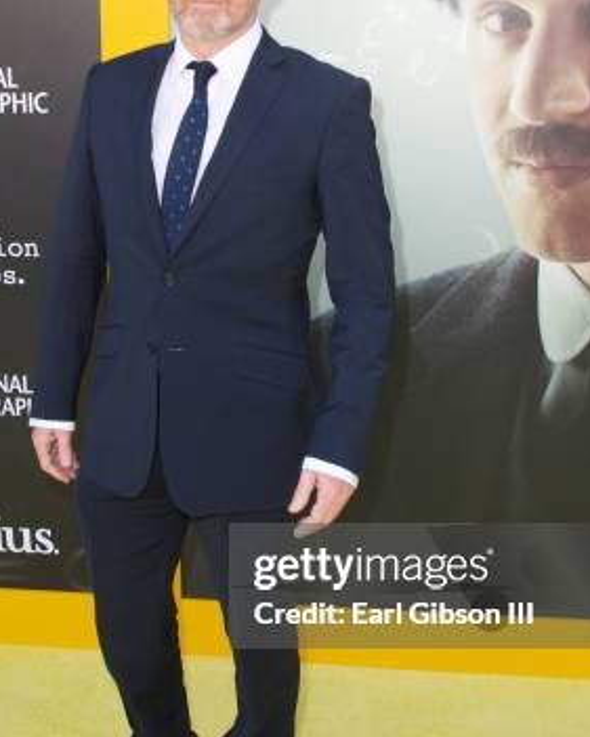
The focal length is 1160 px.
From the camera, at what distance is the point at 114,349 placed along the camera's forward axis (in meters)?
1.90

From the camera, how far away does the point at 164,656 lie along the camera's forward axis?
207 centimetres

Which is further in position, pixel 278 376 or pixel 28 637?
pixel 28 637

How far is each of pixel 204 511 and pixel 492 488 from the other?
1.11 meters

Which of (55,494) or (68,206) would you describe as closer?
(68,206)

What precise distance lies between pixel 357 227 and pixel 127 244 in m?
0.38

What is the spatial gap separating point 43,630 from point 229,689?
0.55m

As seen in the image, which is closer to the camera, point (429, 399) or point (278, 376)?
point (278, 376)

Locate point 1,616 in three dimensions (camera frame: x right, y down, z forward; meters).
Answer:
(-0.76, 0.64, 2.97)

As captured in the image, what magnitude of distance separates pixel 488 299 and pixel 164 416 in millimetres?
1096

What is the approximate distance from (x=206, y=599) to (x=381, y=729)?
1.82ft

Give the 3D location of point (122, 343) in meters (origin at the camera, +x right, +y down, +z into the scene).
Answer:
(-0.28, -0.04, 1.89)

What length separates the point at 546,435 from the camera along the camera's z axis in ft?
9.04

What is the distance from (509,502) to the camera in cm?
280

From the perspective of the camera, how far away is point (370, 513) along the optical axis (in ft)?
9.22

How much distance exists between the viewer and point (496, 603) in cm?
287

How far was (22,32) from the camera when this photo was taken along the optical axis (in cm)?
266

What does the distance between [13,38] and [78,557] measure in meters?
1.28

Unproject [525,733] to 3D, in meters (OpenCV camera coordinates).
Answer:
(0.52, 0.82, 2.62)

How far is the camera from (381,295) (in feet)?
6.09

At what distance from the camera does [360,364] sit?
6.07 ft
